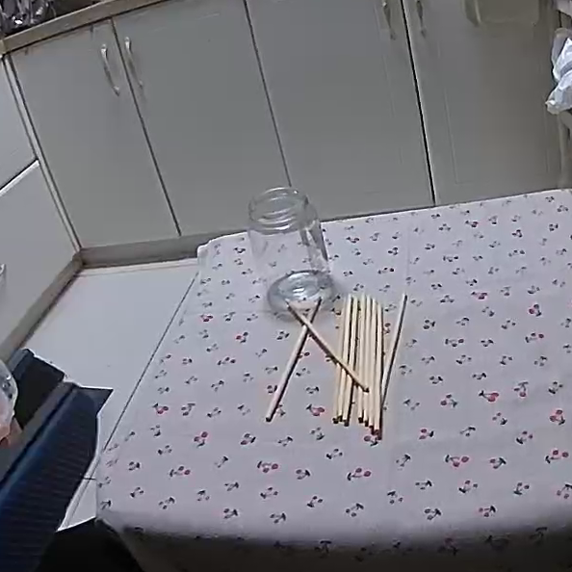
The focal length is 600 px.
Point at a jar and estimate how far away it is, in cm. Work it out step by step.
Position in the image: (288, 249)
Opposite edges: (253, 256), (324, 240)
Size in the image = sqrt((324 - 253)**2 + (256 - 240)**2) = 73 px
Actual size ~ 8.6 cm
Distance from the camera = focal length * actual size / size in the image = 600 * 8.6 / 73 = 70.7 cm
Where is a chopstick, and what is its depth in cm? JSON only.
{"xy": [299, 345], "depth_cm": 62.4}
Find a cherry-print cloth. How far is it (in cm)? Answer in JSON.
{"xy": [476, 502], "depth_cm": 40.0}
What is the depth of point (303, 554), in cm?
40.9
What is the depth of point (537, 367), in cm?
51.5
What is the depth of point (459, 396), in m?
0.508
